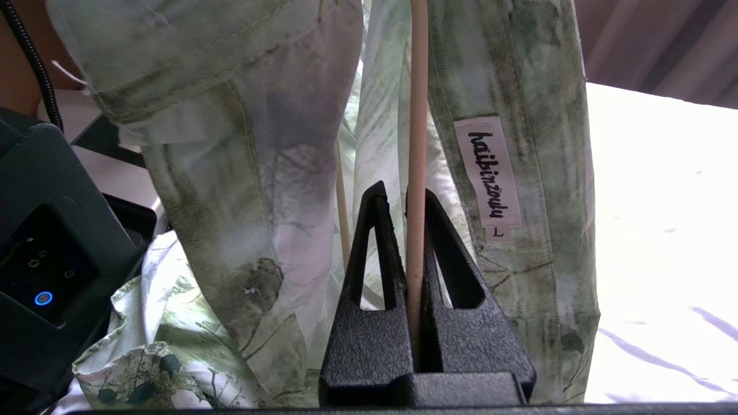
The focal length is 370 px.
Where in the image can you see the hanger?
(415, 144)

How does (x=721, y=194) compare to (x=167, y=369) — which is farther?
(x=721, y=194)

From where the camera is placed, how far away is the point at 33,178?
0.845ft

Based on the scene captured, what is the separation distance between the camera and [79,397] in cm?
35.9

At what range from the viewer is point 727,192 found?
0.544 meters

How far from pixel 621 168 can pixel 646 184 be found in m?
0.041

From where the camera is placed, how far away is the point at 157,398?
326 mm

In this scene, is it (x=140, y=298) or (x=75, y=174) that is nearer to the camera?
(x=75, y=174)

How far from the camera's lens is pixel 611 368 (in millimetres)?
382

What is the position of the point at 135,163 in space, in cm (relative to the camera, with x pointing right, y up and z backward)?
(-32.4, 6.2, -50.8)

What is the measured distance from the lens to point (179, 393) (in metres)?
0.311

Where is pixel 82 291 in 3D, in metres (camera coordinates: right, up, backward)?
(-0.293, -0.085, -0.372)

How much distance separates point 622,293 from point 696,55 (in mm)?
1314

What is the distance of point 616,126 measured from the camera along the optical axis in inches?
25.03

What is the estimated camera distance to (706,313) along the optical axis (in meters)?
0.423

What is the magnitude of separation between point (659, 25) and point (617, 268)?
1355mm

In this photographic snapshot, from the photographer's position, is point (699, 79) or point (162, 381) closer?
point (162, 381)

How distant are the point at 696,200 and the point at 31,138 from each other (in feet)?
2.498
